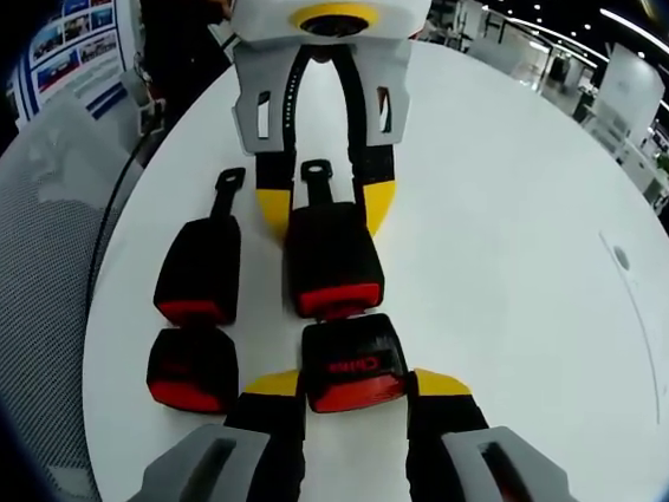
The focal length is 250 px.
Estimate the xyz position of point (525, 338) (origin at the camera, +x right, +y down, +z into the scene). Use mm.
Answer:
(137, 64, 134)

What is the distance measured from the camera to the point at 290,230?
0.527 feet

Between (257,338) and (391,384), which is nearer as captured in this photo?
(391,384)

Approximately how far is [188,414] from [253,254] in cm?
12.3

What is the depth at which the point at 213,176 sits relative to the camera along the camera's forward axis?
234 millimetres

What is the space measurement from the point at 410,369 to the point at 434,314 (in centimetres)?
4.0

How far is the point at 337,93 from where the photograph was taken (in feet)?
1.18

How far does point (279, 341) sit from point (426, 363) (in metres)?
0.09

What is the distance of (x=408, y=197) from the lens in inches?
8.30

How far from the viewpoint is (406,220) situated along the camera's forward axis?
0.20m

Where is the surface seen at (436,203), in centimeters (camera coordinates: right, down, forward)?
(9.1, -4.2, 20.7)

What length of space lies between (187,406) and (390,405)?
0.11 m

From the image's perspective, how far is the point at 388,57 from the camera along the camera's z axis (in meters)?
0.11

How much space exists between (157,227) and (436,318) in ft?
0.82

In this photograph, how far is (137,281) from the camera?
163 millimetres

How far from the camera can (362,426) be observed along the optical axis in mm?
112

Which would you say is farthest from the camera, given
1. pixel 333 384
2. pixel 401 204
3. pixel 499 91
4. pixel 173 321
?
pixel 499 91

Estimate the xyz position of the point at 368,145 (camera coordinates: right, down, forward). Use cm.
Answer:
(2.0, -6.3, 13.9)

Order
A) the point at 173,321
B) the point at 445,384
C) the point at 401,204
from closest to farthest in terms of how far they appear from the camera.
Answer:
the point at 445,384 < the point at 173,321 < the point at 401,204

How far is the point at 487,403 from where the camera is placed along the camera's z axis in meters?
0.11

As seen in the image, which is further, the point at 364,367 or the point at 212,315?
the point at 212,315

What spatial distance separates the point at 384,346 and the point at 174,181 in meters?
0.27

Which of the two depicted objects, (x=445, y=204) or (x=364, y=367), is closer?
(x=364, y=367)
